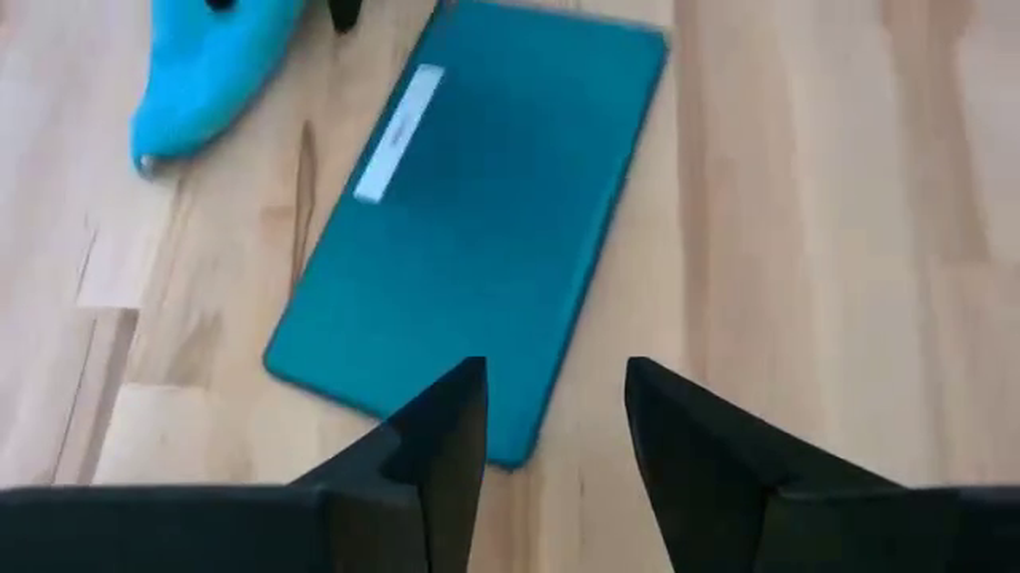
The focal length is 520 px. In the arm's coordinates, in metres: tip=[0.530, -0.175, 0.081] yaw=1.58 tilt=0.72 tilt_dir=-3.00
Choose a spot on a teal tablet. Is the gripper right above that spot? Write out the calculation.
Teal tablet: pixel (470, 223)
Where the gripper would land: (569, 423)
Error right in the image ~ -0.036 m
Error up in the image ~ 0.077 m
Image right, in the arm's axes = (cos(yaw), sin(yaw)) = (cos(1.58), sin(1.58)) = (-0.009, 1.000)
Image up, in the arm's axes = (-sin(yaw), cos(yaw)) = (-1.000, -0.009)
Move = error right * image right + error up * image up = -0.036 * (-0.009, 1.000) + 0.077 * (-1.000, -0.009) = (-0.077, -0.037) m
Target = tip + move = (0.530, -0.175) + (-0.077, -0.037) = (0.453, -0.212) m
Distance to move = sqrt((-0.077)**2 + (-0.037)**2) = 0.085 m
Lined up (within 0.02 m)? 0.085 >= 0.02, so no
